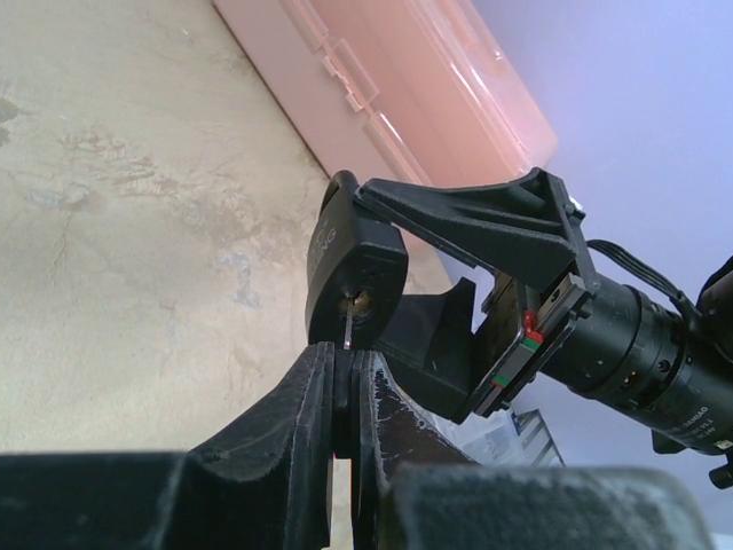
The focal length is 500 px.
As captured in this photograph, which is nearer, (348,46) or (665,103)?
(348,46)

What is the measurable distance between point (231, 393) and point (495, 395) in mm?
256

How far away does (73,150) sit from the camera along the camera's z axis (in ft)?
1.309

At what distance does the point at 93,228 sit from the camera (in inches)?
15.09

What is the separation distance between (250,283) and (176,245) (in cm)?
7.5

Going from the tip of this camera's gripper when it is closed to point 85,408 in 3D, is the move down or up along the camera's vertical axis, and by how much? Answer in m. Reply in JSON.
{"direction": "down", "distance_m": 0.064}

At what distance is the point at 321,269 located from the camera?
0.181 m

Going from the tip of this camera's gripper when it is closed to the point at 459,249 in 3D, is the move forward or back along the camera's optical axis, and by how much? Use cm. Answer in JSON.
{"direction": "forward", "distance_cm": 4.1}

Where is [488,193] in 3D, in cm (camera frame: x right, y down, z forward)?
(5.5, -3.7, 22.3)

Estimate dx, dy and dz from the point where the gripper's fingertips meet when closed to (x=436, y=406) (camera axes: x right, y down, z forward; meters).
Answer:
(0.038, 0.035, 0.076)

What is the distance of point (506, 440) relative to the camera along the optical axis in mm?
586

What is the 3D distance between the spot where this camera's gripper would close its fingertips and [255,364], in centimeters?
30.6

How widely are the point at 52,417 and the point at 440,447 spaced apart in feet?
1.061

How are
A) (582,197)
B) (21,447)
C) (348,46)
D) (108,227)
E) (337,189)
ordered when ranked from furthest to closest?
(582,197), (348,46), (108,227), (21,447), (337,189)

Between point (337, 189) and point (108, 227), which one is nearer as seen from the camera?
point (337, 189)

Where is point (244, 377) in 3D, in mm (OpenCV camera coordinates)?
(-104, 88, 423)

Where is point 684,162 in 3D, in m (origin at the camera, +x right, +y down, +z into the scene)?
(0.374, -0.133, 0.573)

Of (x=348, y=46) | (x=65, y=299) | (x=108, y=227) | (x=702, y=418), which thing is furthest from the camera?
(x=348, y=46)

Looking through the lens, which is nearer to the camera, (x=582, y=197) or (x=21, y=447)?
(x=21, y=447)

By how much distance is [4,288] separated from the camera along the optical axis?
32.4 cm

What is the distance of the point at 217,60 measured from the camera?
0.568m

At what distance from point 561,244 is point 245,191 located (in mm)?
394

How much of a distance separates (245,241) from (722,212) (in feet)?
1.753

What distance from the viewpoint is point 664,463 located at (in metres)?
0.641

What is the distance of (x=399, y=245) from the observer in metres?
0.172

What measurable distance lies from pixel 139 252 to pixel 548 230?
32.8 cm

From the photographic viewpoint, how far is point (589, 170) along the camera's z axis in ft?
2.080
